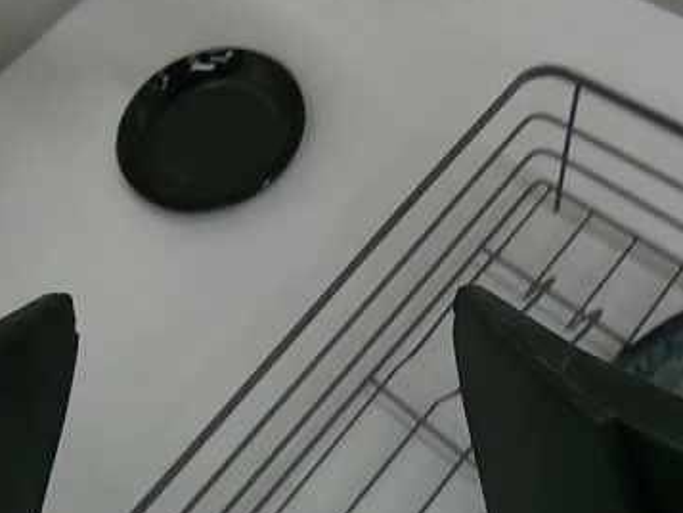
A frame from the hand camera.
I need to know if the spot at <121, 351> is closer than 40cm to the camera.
No.

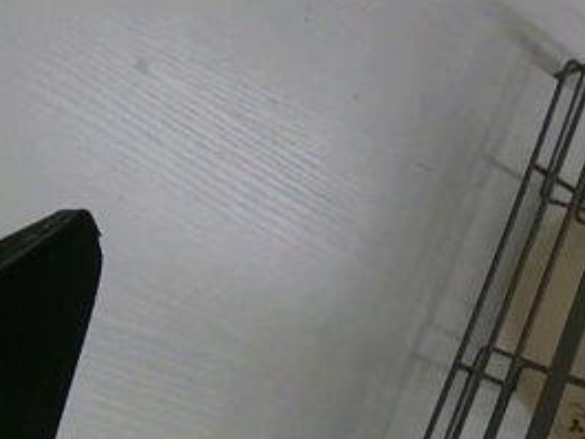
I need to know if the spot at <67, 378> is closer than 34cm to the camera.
Yes.

